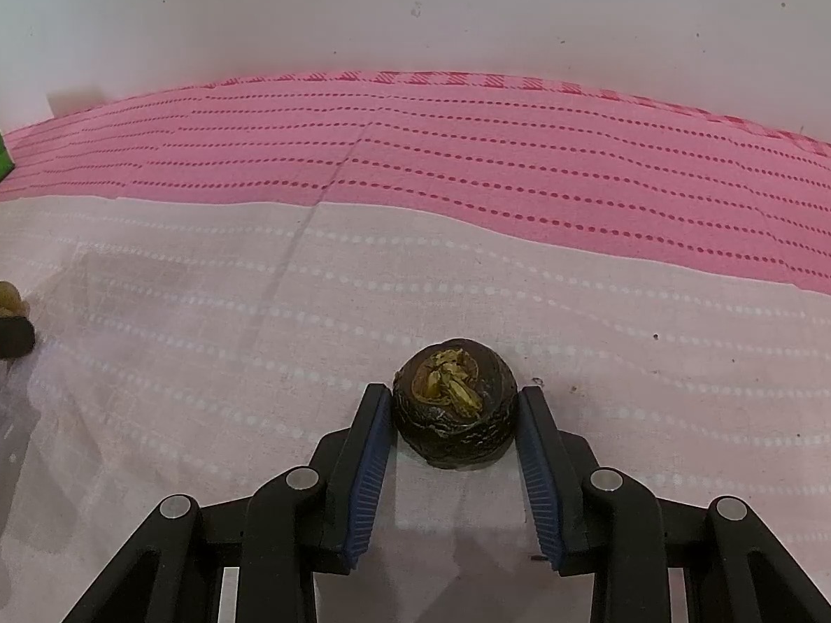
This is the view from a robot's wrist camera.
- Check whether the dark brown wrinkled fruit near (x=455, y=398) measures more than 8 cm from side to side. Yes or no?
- no
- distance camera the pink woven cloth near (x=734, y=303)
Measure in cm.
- I'd say 15.4 cm.
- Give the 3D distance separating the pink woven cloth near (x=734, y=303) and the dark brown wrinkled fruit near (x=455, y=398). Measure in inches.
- About 5.1 in apart.
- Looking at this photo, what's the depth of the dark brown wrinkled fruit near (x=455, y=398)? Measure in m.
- Estimated at 0.109 m.
